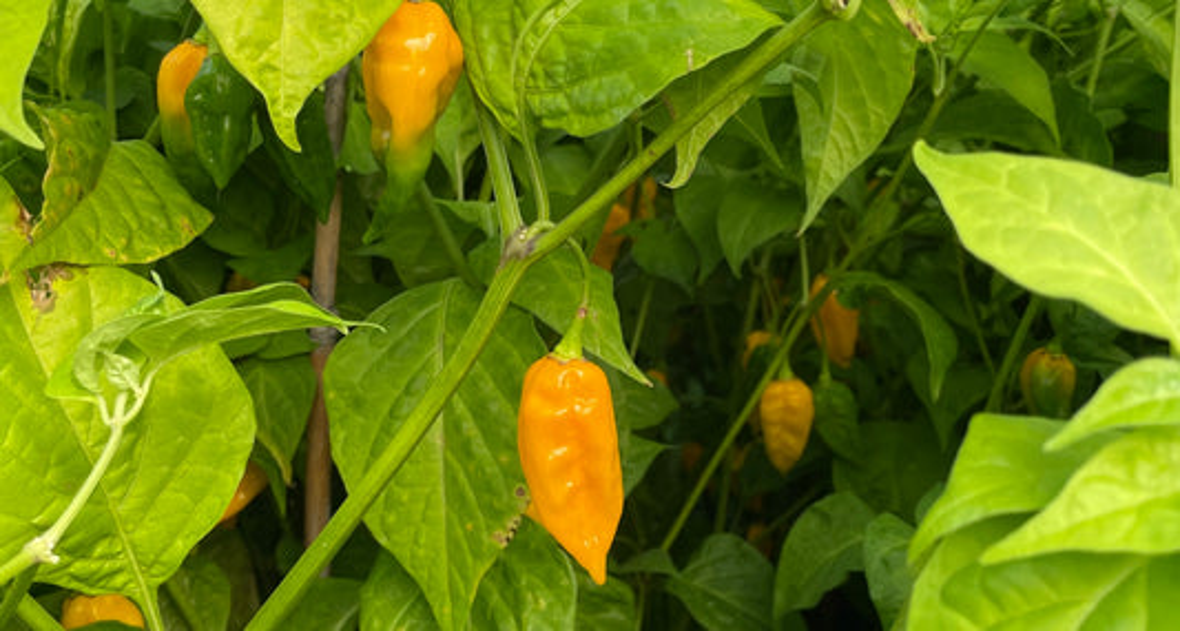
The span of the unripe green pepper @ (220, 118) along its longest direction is 39 mm.
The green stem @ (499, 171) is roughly 6 mm across.
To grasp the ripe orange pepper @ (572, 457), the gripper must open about 27 mm.
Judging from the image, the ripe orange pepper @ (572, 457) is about 65 mm long.
